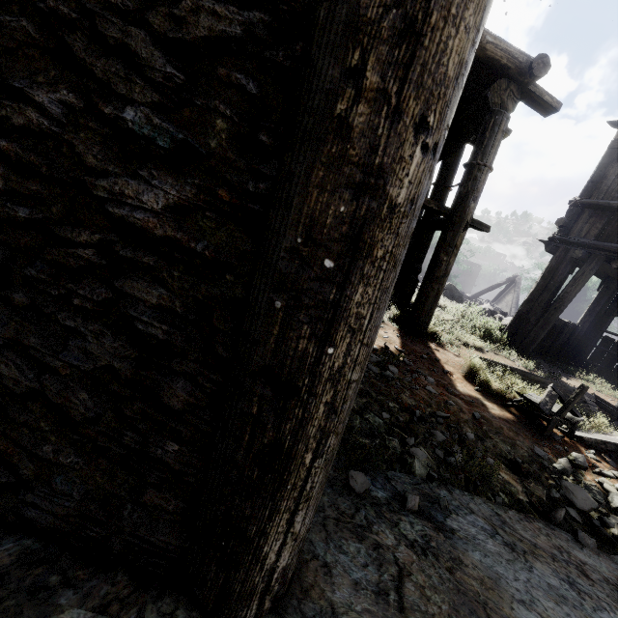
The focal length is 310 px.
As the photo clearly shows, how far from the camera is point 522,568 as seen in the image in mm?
2090

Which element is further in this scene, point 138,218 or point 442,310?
point 442,310

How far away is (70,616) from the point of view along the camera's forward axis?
1.19 meters

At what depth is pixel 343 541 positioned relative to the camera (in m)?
1.85

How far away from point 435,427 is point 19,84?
3.80 meters

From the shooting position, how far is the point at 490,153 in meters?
5.46

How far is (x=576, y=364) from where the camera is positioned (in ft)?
29.7

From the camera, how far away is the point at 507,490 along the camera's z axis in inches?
112

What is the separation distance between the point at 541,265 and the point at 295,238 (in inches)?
1608

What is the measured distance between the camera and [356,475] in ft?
7.53

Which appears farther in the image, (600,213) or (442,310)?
(442,310)

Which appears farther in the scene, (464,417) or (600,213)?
(600,213)

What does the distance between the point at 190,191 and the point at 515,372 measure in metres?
5.65

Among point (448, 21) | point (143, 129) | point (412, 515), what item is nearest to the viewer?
point (448, 21)

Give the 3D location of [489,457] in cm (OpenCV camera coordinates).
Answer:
(182, 150, 313)

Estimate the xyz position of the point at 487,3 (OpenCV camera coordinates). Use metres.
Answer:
(0.54, -0.93, 0.94)

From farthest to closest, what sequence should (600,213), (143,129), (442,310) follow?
(442,310) → (600,213) → (143,129)

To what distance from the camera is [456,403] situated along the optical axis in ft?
12.5

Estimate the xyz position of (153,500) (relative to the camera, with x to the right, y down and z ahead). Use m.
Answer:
(-0.66, 0.82, 1.32)

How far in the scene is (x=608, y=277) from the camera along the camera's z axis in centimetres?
892

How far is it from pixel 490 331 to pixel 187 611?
8676 mm

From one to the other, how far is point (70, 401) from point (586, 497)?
4.18 m

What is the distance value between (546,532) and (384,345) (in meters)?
2.73
